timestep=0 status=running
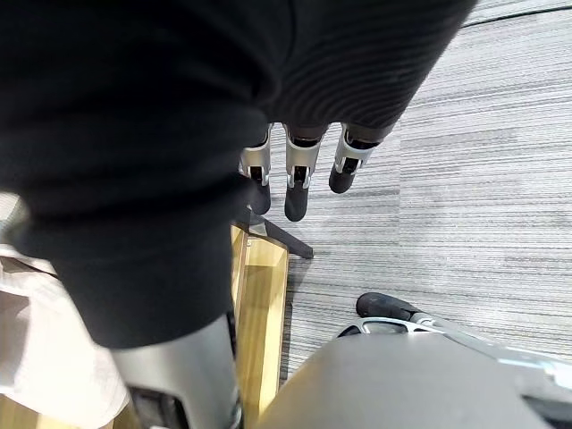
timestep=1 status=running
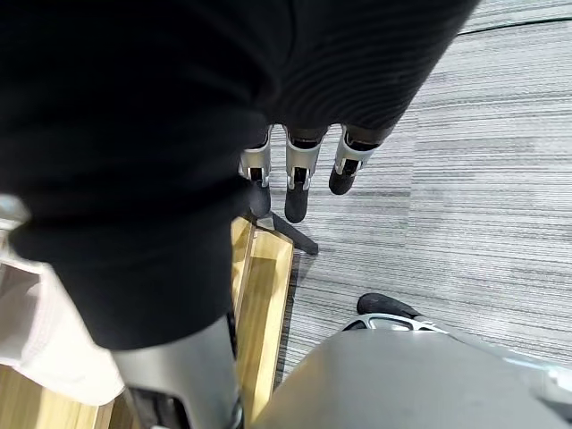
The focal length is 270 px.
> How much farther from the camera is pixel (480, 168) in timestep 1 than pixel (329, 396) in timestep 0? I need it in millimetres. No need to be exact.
417 mm
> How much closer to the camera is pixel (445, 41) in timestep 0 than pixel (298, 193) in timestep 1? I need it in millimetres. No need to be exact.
113 mm
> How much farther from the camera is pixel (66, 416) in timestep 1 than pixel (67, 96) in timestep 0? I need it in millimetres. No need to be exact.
171 mm
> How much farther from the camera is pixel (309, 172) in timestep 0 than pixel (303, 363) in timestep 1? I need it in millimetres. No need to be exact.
28 mm
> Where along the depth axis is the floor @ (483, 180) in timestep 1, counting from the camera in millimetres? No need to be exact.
488 mm
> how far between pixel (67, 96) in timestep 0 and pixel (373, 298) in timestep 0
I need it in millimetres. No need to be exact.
527 mm
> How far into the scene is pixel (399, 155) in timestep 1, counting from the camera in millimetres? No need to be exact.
546 mm
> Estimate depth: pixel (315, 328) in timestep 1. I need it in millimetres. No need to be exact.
535 mm
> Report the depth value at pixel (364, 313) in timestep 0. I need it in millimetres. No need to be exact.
500 mm
